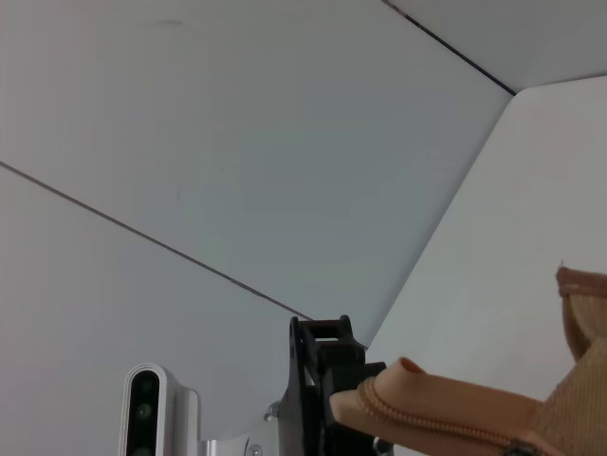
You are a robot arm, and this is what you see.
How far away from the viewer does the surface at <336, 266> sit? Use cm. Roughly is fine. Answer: I'd estimate 78 centimeters.
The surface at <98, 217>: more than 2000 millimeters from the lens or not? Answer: no
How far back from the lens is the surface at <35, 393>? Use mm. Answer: 707 millimeters from the camera.
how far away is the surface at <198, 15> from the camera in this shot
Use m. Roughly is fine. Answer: Somewhere near 0.69 meters.
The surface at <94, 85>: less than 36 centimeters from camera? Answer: no
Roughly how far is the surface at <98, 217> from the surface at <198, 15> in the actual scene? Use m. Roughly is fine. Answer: They're about 0.27 meters apart.
